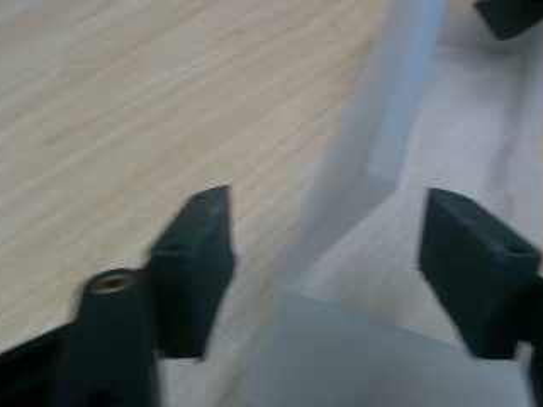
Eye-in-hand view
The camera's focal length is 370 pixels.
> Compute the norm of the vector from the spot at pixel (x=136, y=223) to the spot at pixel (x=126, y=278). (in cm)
10.2 cm
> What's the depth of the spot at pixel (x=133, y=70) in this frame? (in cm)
23.1 cm
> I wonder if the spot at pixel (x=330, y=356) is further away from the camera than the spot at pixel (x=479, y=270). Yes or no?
Yes
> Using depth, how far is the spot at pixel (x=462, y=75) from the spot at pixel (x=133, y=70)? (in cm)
19.1 cm
